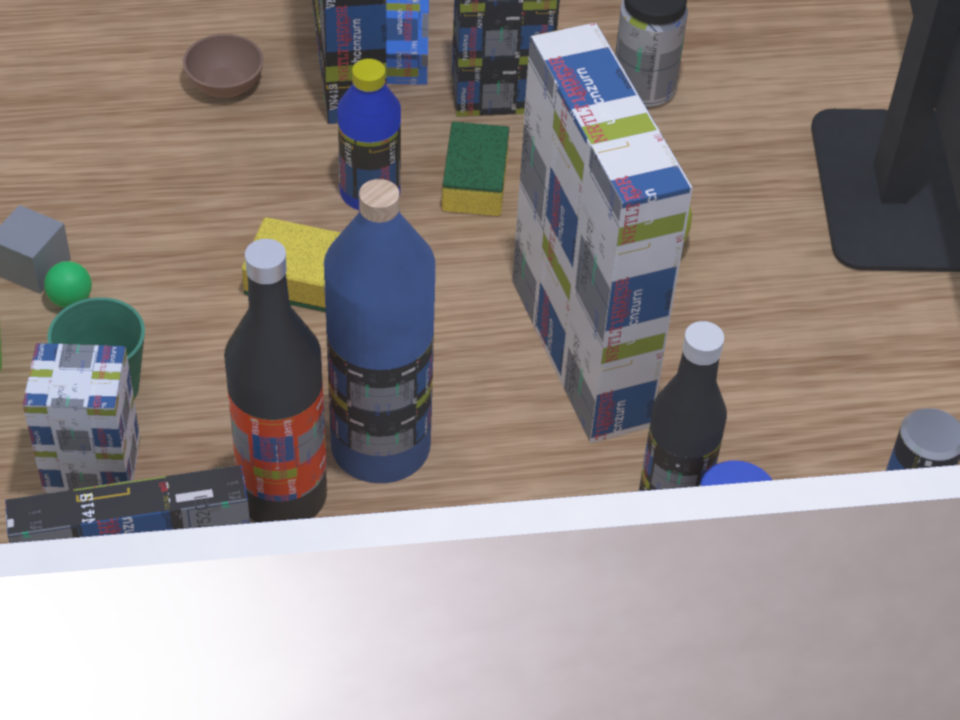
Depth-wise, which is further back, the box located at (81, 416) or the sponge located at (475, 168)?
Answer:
sponge
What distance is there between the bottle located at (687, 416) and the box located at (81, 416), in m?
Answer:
0.49
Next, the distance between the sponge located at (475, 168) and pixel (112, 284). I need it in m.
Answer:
0.36
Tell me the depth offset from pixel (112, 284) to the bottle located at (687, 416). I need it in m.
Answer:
-0.28
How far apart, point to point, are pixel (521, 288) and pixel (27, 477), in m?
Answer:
0.48
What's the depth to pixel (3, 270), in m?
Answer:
1.78
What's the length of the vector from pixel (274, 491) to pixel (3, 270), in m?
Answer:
0.39
